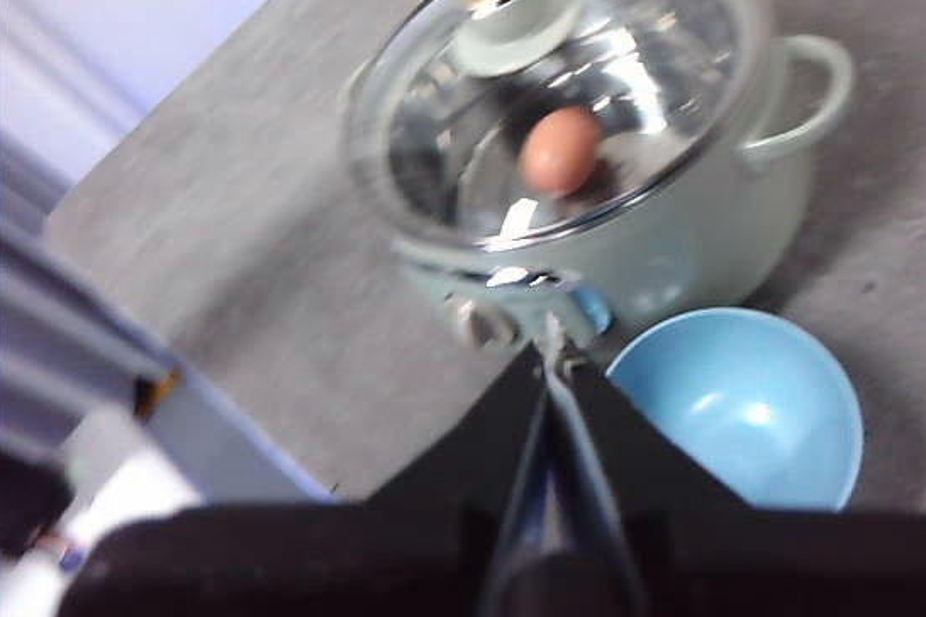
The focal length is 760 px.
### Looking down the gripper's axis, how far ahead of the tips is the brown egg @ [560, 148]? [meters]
around 0.304 m

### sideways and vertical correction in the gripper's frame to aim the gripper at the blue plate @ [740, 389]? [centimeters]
right by 9.5 cm, then down by 15.2 cm

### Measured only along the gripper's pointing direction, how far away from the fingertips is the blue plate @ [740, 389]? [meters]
around 0.212 m

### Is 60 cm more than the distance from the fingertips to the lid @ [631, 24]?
yes

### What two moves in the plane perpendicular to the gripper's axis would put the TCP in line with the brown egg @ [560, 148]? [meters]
right by 0.005 m, then down by 0.053 m

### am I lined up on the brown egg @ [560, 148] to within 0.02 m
no

